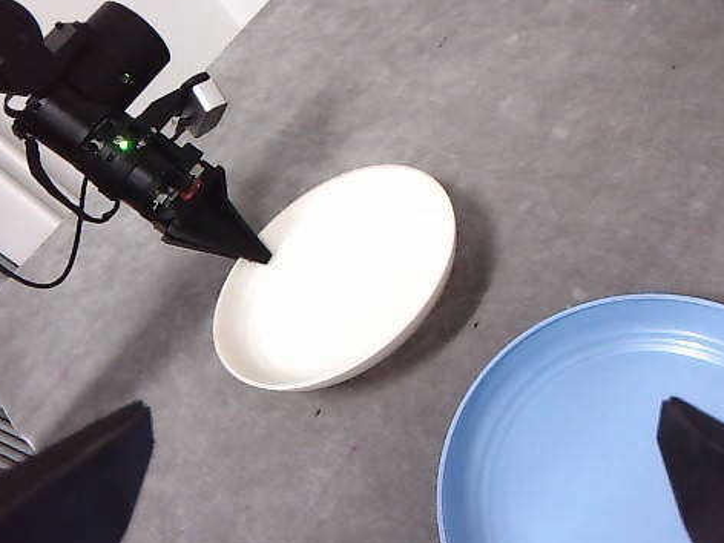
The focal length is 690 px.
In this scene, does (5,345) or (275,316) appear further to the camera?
(5,345)

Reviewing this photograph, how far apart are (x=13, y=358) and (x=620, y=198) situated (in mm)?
573

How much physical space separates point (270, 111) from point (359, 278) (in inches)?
11.71

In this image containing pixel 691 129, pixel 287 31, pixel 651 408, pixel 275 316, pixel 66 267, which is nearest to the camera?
pixel 651 408

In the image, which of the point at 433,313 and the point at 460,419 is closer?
the point at 460,419

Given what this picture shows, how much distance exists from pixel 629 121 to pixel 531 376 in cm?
20.8

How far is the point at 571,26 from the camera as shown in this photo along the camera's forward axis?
565mm

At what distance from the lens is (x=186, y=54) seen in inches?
58.01

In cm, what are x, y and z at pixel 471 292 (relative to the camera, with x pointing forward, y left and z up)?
(45.7, -7.3, -1.4)

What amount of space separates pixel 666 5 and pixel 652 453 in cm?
36.0

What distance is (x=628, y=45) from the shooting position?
51.9cm

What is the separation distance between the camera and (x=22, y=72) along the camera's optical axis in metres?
0.45

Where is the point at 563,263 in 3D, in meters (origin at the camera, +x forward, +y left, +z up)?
(0.435, -0.129, 0.005)

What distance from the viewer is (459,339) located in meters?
0.44

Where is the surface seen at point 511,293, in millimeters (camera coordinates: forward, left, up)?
(441, -96, -14)

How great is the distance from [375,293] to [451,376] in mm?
87

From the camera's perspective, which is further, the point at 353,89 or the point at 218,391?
the point at 353,89

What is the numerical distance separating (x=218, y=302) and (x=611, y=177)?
298 millimetres

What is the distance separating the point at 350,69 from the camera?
0.69 m

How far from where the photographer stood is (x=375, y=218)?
517 millimetres

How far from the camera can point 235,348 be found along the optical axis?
0.50m

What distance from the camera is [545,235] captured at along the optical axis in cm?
45.5

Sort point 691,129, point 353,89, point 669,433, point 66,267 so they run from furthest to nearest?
point 66,267 → point 353,89 → point 691,129 → point 669,433
